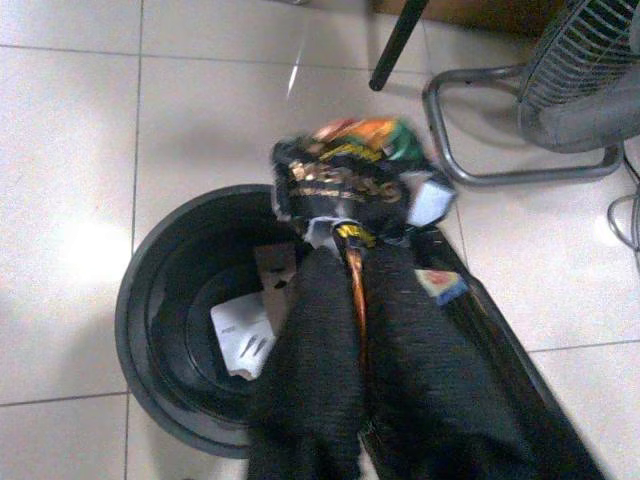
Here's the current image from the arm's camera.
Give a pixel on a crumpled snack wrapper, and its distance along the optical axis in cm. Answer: (x=345, y=181), 10.4 centimeters
